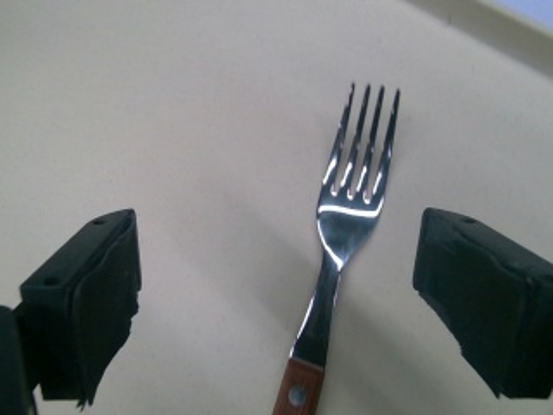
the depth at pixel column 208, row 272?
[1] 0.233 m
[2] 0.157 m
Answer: [2]
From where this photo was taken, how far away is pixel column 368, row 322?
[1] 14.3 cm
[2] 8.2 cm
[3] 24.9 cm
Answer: [1]
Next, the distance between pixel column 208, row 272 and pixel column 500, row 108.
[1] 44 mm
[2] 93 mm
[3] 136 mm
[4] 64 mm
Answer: [3]
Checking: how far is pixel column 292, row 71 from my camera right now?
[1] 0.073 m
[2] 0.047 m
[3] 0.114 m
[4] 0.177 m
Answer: [4]
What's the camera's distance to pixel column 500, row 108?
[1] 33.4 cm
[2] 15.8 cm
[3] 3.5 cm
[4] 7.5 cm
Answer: [2]
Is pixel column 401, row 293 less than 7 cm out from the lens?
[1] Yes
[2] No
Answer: [2]
